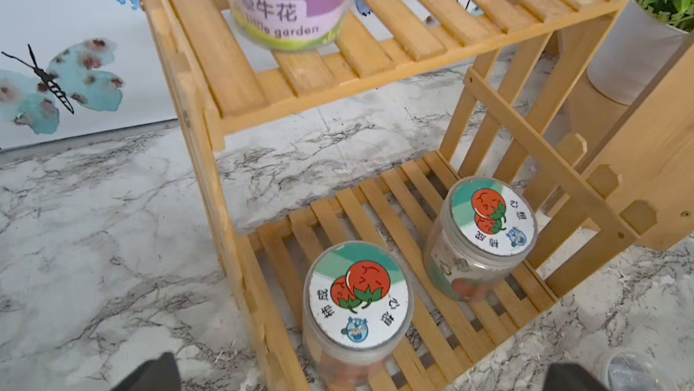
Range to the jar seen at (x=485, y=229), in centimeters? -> Around 34 cm
